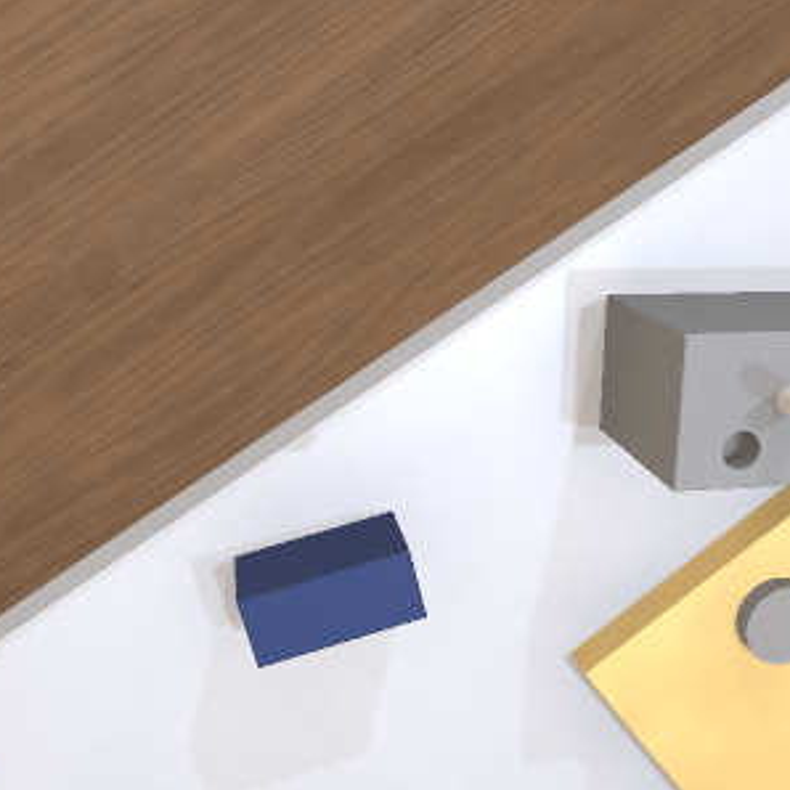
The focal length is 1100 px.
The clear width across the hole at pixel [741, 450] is 1cm.
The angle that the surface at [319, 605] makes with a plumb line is 90 degrees.
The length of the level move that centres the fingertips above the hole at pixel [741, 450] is 13cm.
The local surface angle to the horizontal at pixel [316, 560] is 90 degrees.
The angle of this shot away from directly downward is 17 degrees.
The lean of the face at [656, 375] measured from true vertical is 0 degrees.
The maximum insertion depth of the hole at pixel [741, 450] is 1cm.
